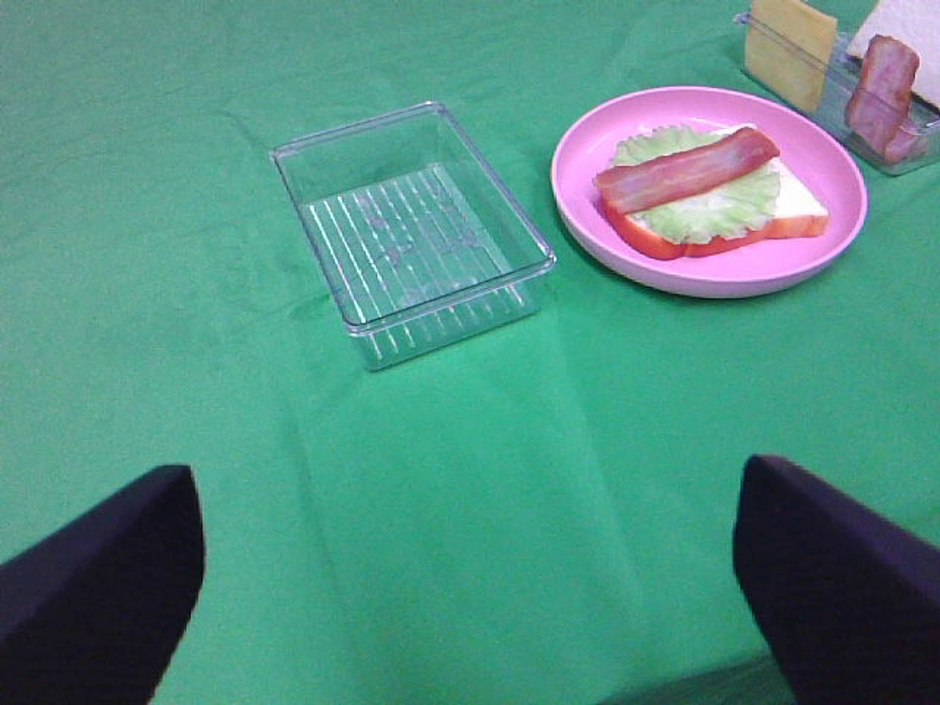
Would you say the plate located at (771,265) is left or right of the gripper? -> Right
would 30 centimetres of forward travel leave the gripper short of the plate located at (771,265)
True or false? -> True
